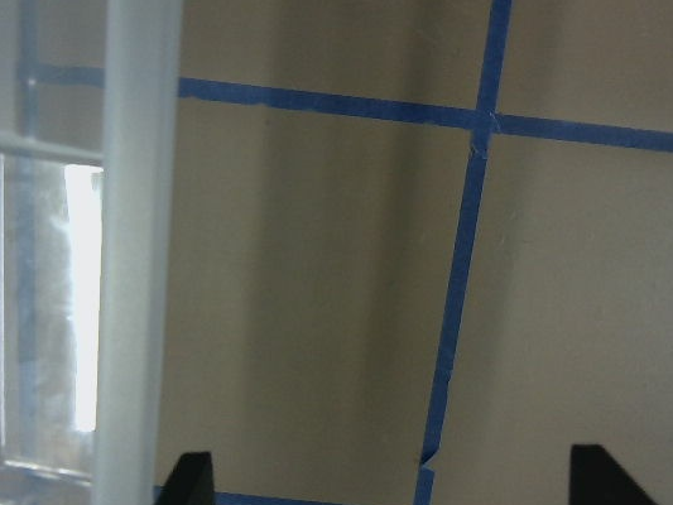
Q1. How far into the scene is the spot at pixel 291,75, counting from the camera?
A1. Its depth is about 30.0 cm.

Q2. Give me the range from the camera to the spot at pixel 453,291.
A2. I'd say 32.5 cm.

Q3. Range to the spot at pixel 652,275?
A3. Approximately 32.1 cm.

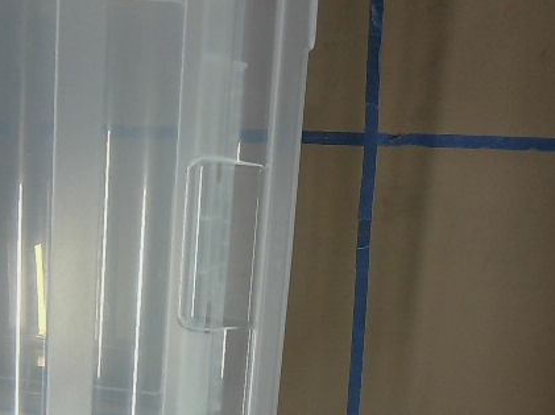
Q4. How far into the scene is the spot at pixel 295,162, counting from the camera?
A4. Its depth is about 28.9 cm.

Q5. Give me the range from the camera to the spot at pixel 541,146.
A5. I'd say 47.0 cm.

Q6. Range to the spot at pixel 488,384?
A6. Approximately 48.7 cm.

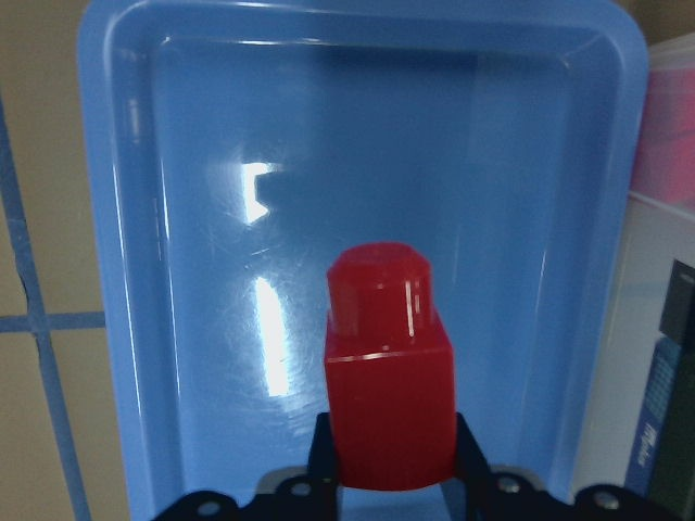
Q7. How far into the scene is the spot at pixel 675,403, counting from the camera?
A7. Its depth is about 22.1 cm.

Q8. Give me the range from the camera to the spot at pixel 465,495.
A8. I'd say 11.8 cm.

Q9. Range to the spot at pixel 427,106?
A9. Approximately 25.6 cm.

